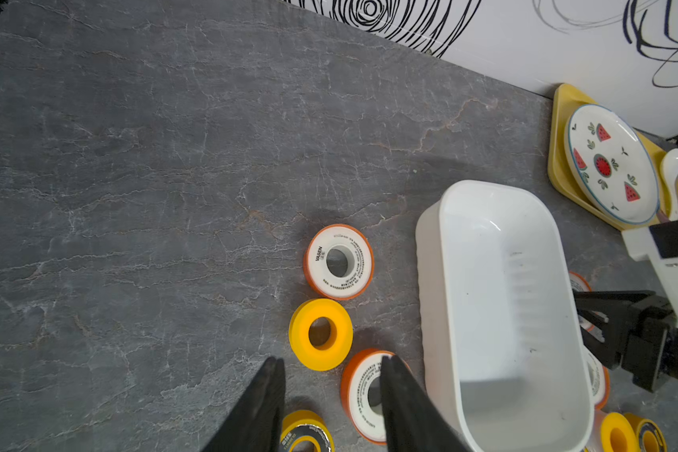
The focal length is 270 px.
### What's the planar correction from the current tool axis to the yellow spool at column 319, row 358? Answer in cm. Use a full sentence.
In the gripper's frame, pointing the fingers straight at the yellow spool at column 319, row 358 calls for a shift of 1.1 cm to the left and 12.6 cm down.

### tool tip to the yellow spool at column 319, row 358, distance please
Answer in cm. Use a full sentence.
Measured from the fingertips, the yellow spool at column 319, row 358 is 16.0 cm away.

